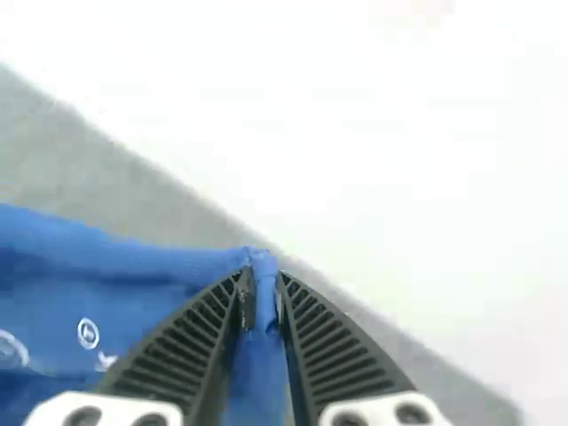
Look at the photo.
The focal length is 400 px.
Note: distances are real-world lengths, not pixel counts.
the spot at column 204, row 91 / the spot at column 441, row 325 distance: 476 mm.
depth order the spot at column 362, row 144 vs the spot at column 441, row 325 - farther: The spot at column 441, row 325.
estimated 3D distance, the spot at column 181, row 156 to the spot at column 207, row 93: 106 mm.
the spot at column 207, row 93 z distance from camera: 514 mm.
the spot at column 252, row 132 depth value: 527 mm.
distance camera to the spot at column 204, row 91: 514 mm.
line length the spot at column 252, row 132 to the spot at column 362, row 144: 145 mm.
